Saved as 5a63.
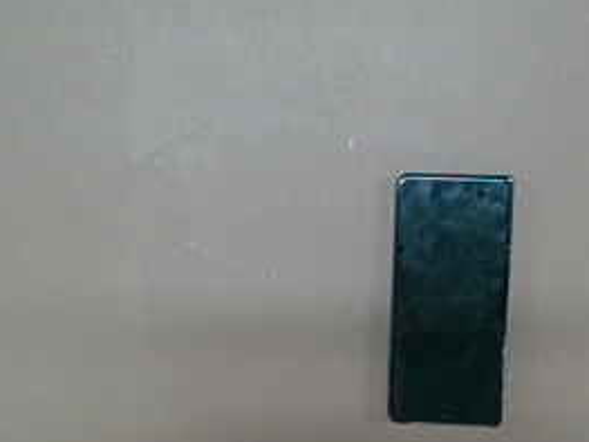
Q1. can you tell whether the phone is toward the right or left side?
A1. right

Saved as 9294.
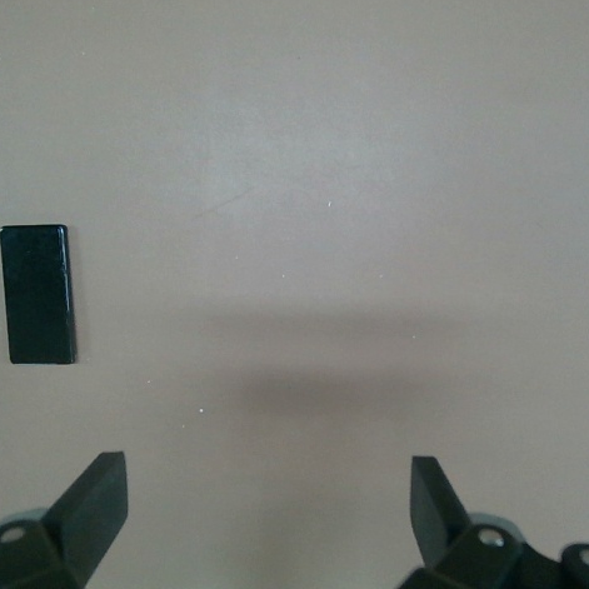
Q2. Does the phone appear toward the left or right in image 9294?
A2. left

